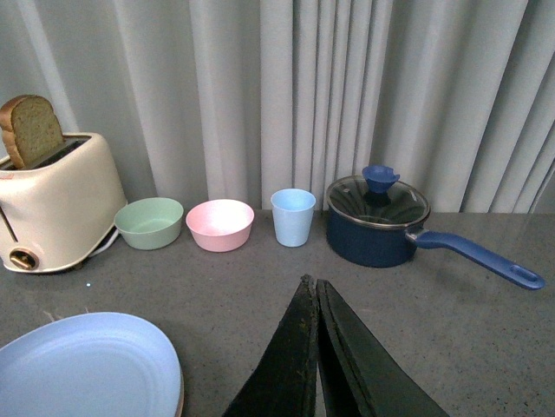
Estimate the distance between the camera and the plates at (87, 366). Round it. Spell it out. thirty-eight centimetres
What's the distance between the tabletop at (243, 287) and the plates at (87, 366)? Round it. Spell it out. twenty-two centimetres
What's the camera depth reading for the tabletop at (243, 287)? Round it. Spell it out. fifty-two centimetres
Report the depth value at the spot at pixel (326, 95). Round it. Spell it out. fifty-eight centimetres
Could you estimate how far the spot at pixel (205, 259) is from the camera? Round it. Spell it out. fifty-seven centimetres
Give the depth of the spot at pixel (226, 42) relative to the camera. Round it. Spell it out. fifty-four centimetres
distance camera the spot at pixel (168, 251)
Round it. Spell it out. fifty-nine centimetres
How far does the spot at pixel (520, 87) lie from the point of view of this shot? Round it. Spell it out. fifty-eight centimetres
